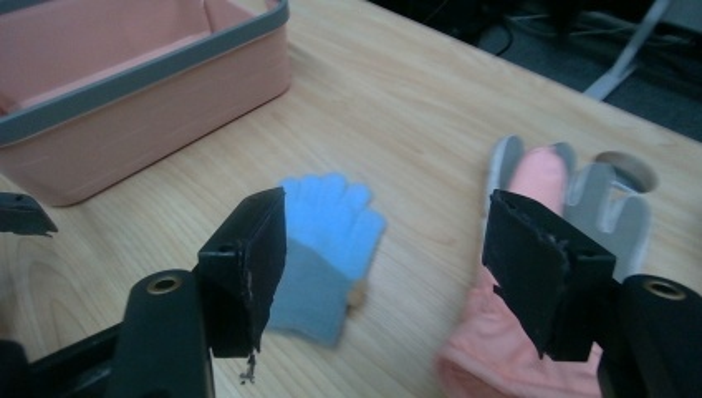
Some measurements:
Camera-wise, point (88,151) or point (235,267), which is closer? Answer: Point (235,267).
Camera-wise, point (580,274) or point (123,236), which is closer? Answer: Point (580,274).
Camera-wise, point (328,48) or point (371,354), which is closer? Answer: Point (371,354).
What depth does the camera see point (560,342) at? A rough figure will do. Answer: 0.07 m.
How long would a straight line from point (88,151) to point (328,48) be? A rough figure will do. Answer: 0.28 m.
